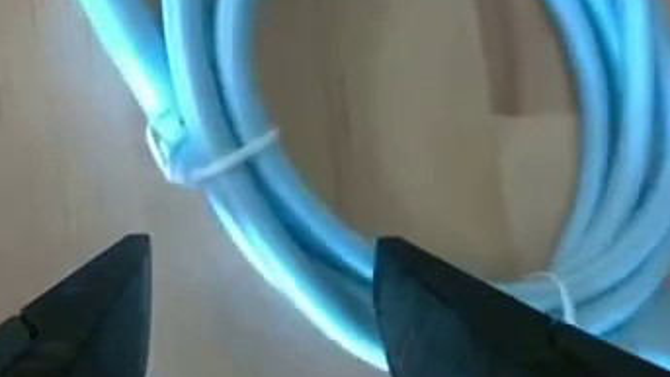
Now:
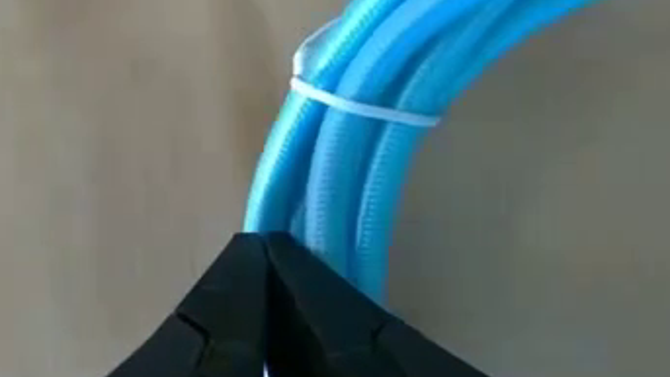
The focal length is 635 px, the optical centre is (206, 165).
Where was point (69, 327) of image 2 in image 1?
out of view
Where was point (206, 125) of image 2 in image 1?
out of view
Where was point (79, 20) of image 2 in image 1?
out of view
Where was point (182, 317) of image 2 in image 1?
on the gripper
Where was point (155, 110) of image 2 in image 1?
out of view
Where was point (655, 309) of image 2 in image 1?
out of view
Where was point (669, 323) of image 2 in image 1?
out of view
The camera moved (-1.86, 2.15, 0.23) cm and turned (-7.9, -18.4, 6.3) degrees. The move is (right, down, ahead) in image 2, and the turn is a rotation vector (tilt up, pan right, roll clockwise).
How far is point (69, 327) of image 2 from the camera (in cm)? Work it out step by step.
Same point in image 1: out of view, so can't triangulate
Depth by eye ≈ 11.8 cm
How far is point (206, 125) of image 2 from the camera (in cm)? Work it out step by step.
Same point in image 1: out of view, so can't triangulate
Depth by eye ≈ 11.8 cm
